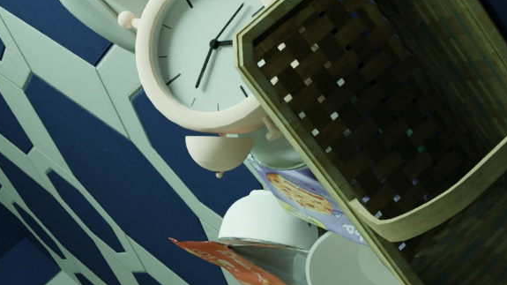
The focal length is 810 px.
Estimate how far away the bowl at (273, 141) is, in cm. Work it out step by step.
Endpoints: (256, 162), (347, 82)
Physical span ≈ 9.9 cm
Span in the image = √((347 − 256)² + (162 − 82)²) = 121 px
Depth = focal length × physical span / span in the image = 810 × 9.9 / 121 = 66.3 cm
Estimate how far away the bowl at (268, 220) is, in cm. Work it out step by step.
Endpoints: (220, 225), (318, 234)
Physical span ≈ 11.2 cm
Span in the image = √((318 − 220)² + (234 − 225)²) = 98 px
Depth = focal length × physical span / span in the image = 810 × 11.2 / 98 = 92.6 cm
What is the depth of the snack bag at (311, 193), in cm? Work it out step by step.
Endpoints: (248, 156), (364, 242)
Physical span ≈ 12.6 cm
Span in the image = √((364 − 248)² + (242 − 156)²) = 144 px
Depth = focal length × physical span / span in the image = 810 × 12.6 / 144 = 70.9 cm
